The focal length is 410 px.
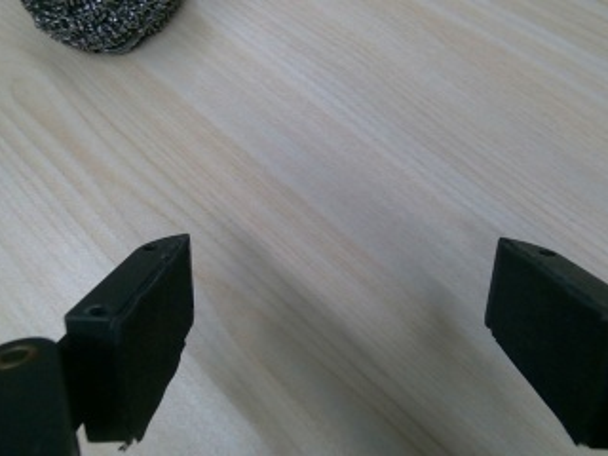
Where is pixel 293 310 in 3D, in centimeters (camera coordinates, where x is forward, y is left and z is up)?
(12.4, 0.3, -2.5)

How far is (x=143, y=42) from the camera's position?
0.15 m

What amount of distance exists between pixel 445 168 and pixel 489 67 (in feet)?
0.13

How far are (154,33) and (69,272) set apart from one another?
9.0 centimetres

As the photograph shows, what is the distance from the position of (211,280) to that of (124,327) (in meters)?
0.07

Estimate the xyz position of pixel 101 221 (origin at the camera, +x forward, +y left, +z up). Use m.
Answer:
(0.135, 0.067, 0.002)

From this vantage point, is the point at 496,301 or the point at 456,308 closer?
the point at 496,301

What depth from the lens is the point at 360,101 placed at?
5.46 inches

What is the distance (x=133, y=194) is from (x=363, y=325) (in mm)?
86

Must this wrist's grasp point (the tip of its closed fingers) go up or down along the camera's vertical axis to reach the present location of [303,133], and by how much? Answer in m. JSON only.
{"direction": "up", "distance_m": 0.038}

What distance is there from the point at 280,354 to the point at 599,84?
13.2 cm

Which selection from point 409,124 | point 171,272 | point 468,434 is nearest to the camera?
point 171,272

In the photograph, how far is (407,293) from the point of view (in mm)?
123

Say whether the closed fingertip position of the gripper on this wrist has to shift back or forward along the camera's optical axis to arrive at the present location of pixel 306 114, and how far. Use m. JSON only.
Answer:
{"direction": "forward", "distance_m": 0.026}

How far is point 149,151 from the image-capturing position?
140mm

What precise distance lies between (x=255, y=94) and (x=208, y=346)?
0.278ft

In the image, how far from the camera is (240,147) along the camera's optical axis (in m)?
0.14

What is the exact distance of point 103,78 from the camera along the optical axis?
0.15m

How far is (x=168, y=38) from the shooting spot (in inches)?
5.94

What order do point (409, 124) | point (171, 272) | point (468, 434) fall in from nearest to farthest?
point (171, 272)
point (468, 434)
point (409, 124)

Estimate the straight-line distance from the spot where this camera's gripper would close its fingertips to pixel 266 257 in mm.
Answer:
25

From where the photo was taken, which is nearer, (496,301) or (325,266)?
(496,301)

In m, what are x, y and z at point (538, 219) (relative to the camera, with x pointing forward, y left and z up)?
(0.124, -0.070, 0.003)

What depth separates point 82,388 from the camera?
6.2 cm

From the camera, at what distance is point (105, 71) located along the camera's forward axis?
14.9 cm

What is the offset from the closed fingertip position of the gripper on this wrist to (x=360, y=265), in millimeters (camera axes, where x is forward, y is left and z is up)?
(13, -9, -5)

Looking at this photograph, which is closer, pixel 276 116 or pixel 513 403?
pixel 513 403
